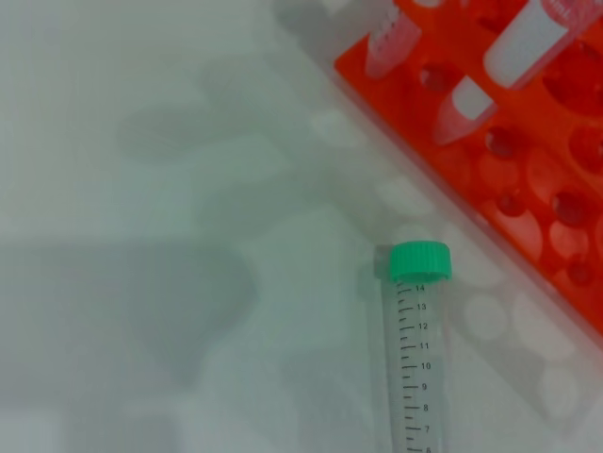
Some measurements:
how far pixel (x=83, y=343) from the rack located at (x=528, y=189) About 16.2 cm.
Which object, pixel (x=528, y=92) or pixel (x=249, y=57), has more distance to the camera? Pixel (x=249, y=57).
